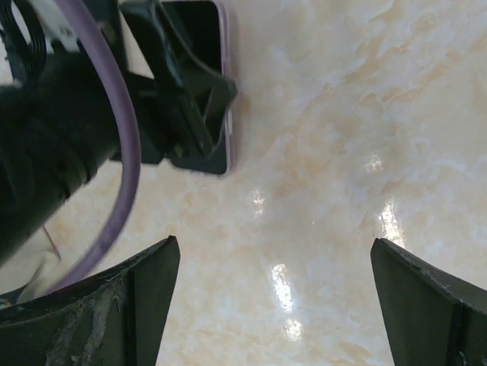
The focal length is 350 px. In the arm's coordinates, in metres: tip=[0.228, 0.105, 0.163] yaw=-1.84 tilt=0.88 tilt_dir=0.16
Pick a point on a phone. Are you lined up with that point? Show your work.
Phone: at (209, 36)
Spot straight below the gripper: (362, 207)
Gap right in the image ~ -0.116 m
Gap up in the image ~ 0.137 m
Image right, in the arm's axes = (cos(yaw), sin(yaw)) = (cos(-1.84), sin(-1.84)) = (-0.266, -0.964)
Image up, in the arm's axes = (-sin(yaw), cos(yaw)) = (0.964, -0.266)
Move = gap right * image right + gap up * image up = -0.116 * (-0.266, -0.964) + 0.137 * (0.964, -0.266) = (0.163, 0.075) m
Goal = tip + move = (0.228, 0.105) + (0.163, 0.075) = (0.391, 0.180) m
Length of the move = sqrt(0.163**2 + 0.075**2) = 0.179 m
Lined up (within 0.02 m)? 0.179 >= 0.02, so no
